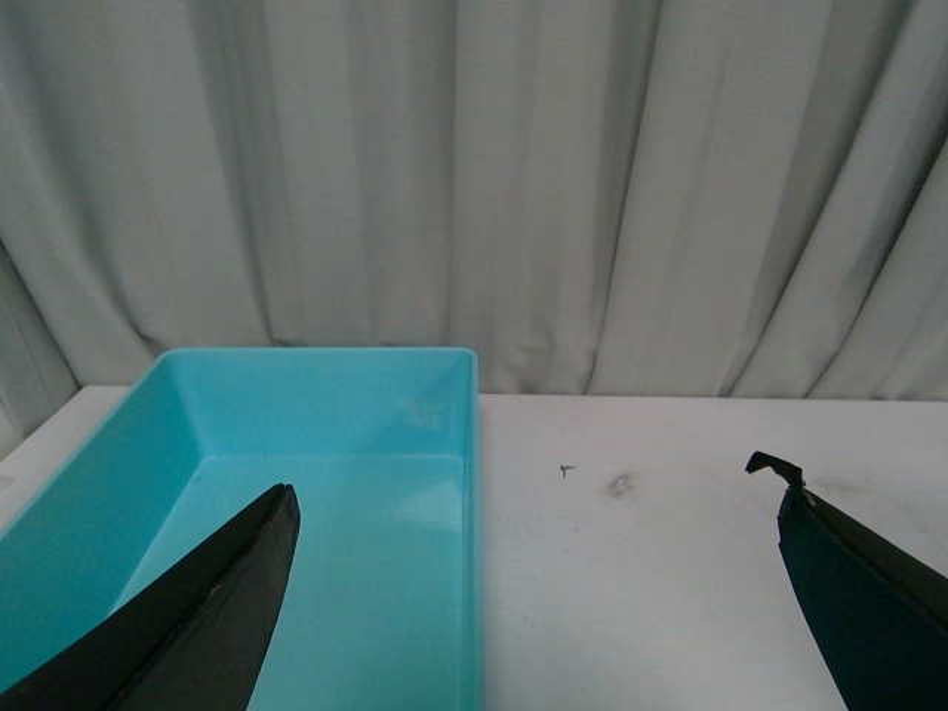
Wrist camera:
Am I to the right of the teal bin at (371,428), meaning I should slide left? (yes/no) Yes
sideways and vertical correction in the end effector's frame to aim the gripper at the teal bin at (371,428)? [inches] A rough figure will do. left by 4 / down by 9
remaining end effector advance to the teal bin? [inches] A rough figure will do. 12
